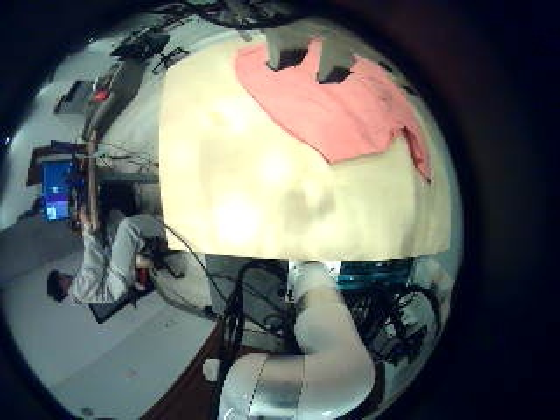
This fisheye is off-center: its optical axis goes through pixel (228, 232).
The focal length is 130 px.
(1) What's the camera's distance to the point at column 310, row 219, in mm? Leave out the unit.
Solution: 240
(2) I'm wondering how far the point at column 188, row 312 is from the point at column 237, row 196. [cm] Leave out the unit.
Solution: 181.1
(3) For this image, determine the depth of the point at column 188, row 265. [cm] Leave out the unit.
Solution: 144.4
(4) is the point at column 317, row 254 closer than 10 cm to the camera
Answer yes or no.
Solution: No.
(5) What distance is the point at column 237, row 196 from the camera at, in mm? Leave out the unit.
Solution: 289
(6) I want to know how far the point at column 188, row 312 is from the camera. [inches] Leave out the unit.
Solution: 61.4
